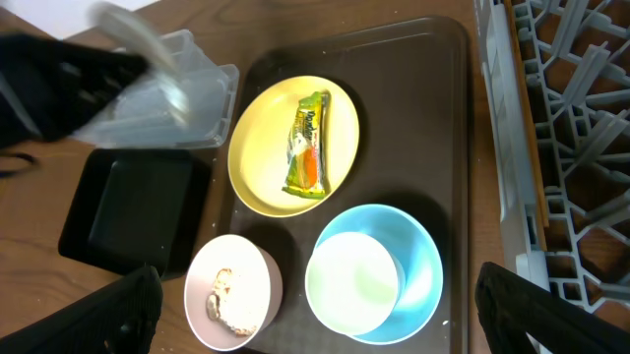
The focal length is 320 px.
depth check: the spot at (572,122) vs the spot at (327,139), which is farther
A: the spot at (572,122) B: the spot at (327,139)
B
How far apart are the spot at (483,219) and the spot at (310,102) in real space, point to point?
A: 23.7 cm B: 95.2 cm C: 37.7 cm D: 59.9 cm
A
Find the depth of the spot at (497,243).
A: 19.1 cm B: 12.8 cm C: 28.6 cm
C
